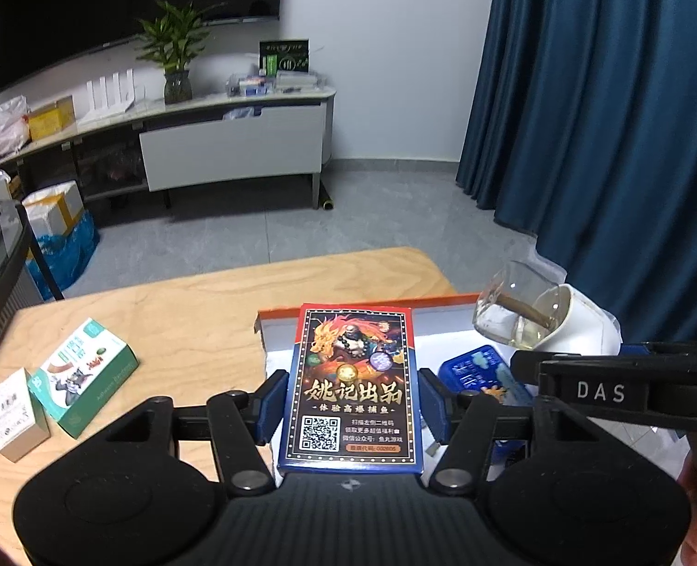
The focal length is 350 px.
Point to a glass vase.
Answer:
[178,87]

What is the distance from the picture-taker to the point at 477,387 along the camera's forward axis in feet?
0.787

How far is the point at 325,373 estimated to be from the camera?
0.145 m

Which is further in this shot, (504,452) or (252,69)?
(252,69)

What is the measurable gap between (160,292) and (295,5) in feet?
4.295

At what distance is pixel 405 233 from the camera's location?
4.022 ft

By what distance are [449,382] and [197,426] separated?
0.203 meters

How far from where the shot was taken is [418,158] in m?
1.646

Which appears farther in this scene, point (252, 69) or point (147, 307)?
point (252, 69)

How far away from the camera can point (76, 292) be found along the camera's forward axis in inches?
33.45

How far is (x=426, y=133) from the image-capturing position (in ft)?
5.100

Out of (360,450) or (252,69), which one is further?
(252,69)

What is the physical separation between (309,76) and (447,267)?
34.10 inches

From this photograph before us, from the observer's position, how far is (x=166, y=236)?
3.648 feet

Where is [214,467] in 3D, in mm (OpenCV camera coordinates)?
(-98, 132, 211)

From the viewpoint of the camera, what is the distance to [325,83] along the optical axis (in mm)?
1303

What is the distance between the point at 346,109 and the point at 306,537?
1.590 metres

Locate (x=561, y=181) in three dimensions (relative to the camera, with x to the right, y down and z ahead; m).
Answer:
(0.762, -0.376, 1.039)
